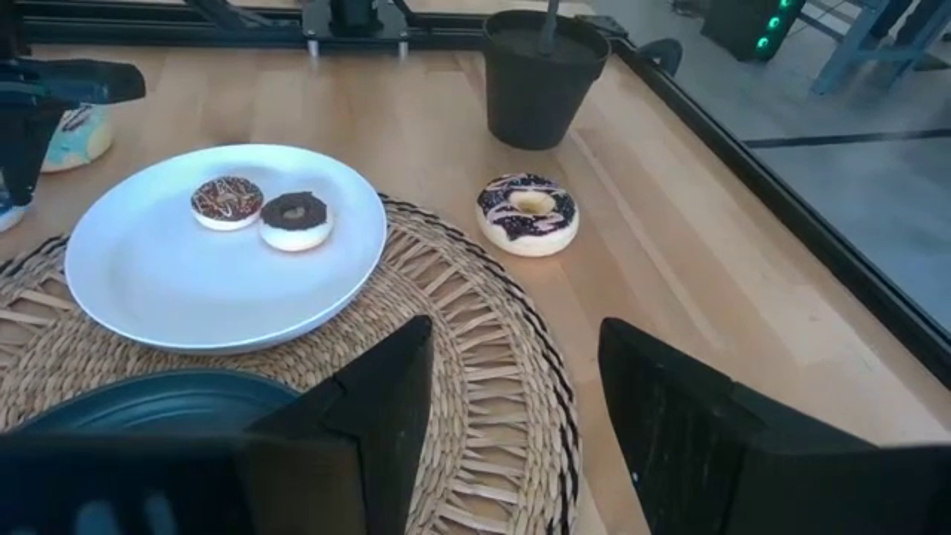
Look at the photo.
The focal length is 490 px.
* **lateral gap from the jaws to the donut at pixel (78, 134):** 330 millimetres to the left
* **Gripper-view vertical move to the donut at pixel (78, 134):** Up
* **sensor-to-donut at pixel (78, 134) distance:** 384 millimetres
